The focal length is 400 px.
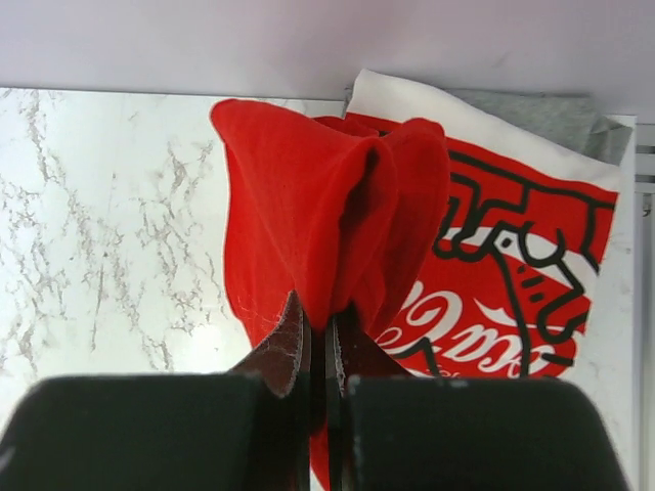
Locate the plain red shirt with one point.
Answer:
[307,205]

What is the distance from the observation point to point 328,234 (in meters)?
0.118

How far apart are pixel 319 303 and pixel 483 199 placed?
0.814ft

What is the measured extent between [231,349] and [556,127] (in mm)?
363

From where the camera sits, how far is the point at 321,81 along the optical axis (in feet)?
1.223

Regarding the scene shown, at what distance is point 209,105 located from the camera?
416 millimetres

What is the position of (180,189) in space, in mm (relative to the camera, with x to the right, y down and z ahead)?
(-149, -58, 409)

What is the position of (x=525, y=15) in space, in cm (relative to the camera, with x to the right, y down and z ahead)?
(13.2, -15.2, 26.1)

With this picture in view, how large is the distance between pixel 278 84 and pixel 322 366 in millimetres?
349

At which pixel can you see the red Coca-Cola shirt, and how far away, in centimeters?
(512, 297), 31.1 centimeters

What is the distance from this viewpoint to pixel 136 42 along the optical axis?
333 millimetres

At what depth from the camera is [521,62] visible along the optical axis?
12.37 inches

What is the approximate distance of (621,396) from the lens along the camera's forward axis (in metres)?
0.359

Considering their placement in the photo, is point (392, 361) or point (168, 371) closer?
point (392, 361)

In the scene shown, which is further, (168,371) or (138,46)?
(168,371)

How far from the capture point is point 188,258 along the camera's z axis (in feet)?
1.316

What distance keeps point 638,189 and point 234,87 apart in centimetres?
41.5

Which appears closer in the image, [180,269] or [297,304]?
[297,304]

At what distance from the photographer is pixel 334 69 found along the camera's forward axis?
1.143 ft
